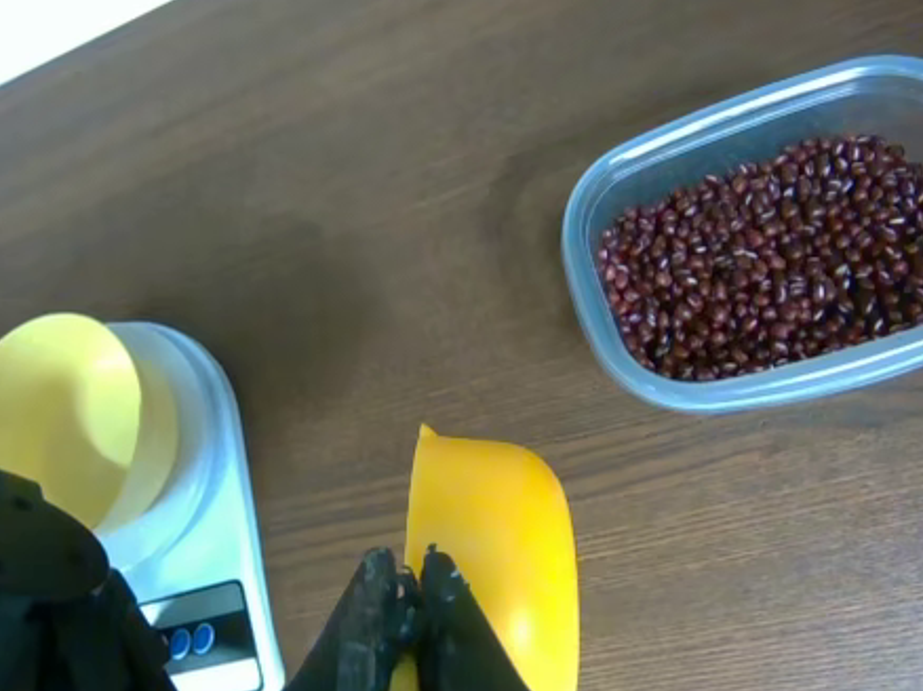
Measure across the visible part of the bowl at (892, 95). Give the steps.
Real size ~ 12.3 cm
Edge pixels: (759, 89), (858, 386)
Apparent size = sqrt((858 - 759)**2 + (386 - 89)**2) = 313 px
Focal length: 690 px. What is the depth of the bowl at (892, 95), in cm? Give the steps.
Depth = focal length * real size / apparent size = 690 * 12.3 / 313 = 27.1 cm
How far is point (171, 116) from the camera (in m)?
0.479
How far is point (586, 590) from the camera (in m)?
0.312
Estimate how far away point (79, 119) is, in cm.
51.0
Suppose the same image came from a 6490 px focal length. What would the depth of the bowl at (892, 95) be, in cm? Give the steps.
Depth = focal length * real size / apparent size = 6490 * 12.3 / 313 = 255.0 cm
